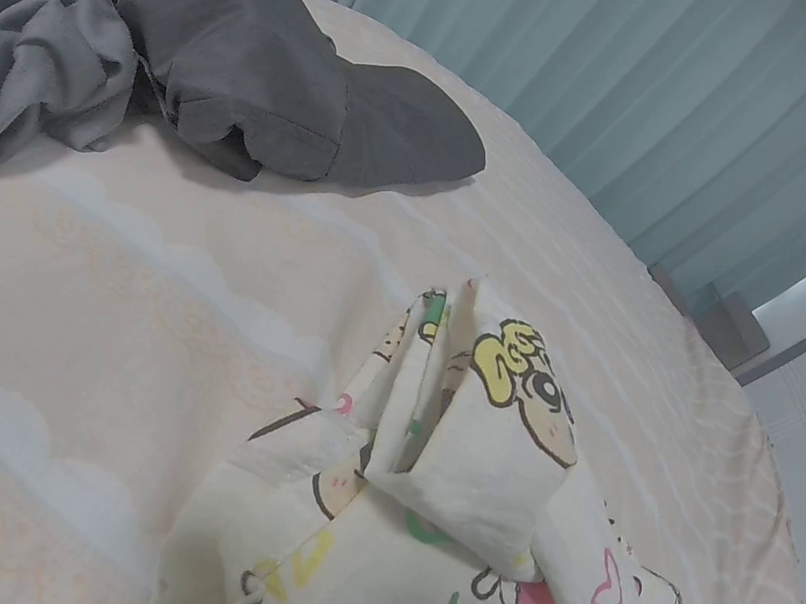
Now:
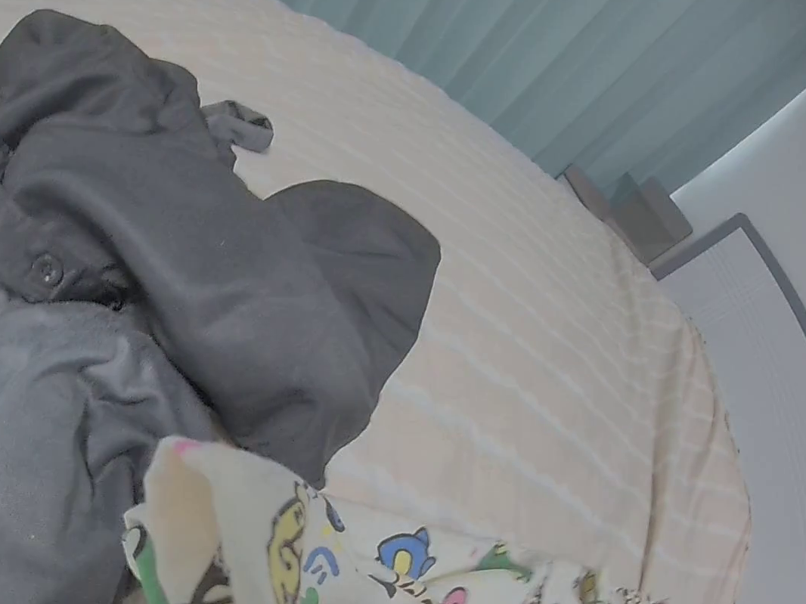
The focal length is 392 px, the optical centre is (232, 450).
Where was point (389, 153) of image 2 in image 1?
hidden
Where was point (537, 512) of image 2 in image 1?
[591, 442]
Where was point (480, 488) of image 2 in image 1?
hidden
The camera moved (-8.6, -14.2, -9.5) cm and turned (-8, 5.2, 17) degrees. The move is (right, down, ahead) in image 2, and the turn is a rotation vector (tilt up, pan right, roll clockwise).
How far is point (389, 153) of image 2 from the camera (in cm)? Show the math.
In image 1: hidden, so can't triangulate
Estimated depth ≈ 40.9 cm
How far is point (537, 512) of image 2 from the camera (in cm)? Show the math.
In image 1: (591, 442)
Lens distortion: too large to triangulate
Estimated depth ≈ 28.5 cm
